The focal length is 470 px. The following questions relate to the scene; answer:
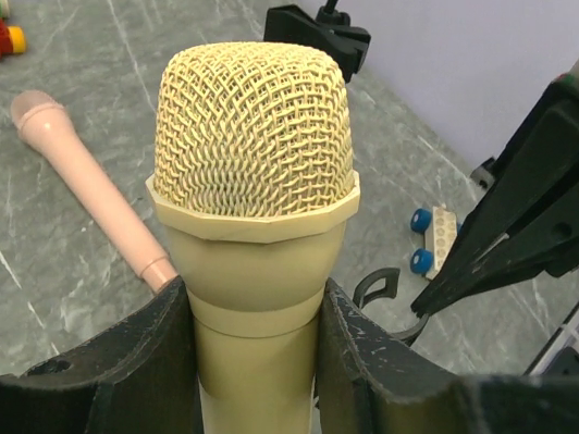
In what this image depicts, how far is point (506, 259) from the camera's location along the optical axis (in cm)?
22.8

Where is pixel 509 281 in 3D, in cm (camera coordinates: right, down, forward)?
(12.5, 3.6, 26.6)

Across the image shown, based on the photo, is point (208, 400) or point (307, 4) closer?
point (208, 400)

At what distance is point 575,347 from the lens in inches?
21.70

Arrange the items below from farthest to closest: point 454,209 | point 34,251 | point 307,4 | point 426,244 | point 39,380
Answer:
point 307,4, point 454,209, point 426,244, point 34,251, point 39,380

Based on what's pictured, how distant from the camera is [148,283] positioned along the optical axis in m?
0.40

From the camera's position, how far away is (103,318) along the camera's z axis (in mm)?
382

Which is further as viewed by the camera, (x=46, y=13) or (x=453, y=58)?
(x=453, y=58)

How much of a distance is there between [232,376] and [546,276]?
1.988ft

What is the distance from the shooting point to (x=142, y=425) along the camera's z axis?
7.4cm

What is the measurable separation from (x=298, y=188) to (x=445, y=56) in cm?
70.9

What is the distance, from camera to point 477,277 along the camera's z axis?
0.23m

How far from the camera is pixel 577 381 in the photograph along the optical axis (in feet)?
0.11

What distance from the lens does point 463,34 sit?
690mm

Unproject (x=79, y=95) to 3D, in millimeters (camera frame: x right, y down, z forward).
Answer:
(-234, -136, 521)

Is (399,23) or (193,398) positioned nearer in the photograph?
(193,398)

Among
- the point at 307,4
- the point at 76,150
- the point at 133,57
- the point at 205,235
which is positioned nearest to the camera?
the point at 205,235

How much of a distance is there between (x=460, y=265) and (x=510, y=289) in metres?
0.39

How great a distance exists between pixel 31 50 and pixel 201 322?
0.55 meters

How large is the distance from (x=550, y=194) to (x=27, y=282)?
376 mm

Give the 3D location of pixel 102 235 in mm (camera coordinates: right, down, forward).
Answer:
(-171, 17, 427)

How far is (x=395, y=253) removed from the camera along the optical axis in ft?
1.78

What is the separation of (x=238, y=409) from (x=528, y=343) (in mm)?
501
